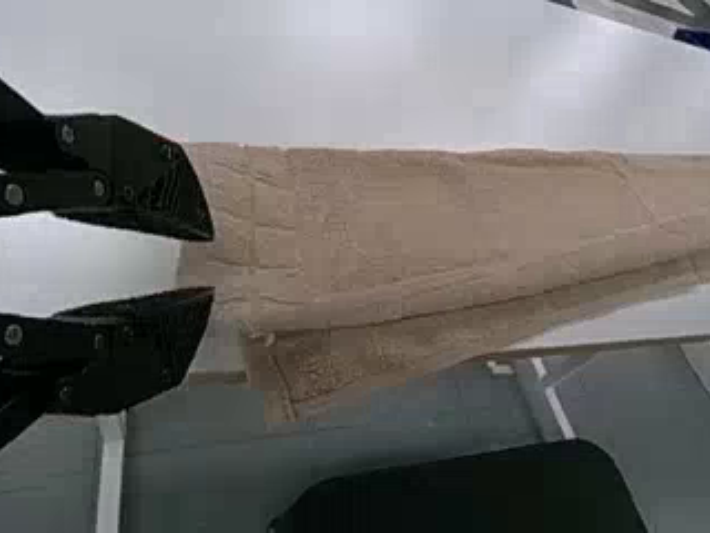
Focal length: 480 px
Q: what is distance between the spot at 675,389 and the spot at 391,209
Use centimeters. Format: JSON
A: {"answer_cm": 155.5}
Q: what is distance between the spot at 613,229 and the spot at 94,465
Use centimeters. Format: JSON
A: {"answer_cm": 93.5}
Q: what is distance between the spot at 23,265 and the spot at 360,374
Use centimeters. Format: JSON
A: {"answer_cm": 17.5}
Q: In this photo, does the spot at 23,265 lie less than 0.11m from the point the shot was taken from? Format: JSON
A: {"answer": false}
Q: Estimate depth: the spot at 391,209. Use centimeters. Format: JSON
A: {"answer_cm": 33.4}
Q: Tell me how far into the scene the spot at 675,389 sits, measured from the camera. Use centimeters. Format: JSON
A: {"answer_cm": 146.0}
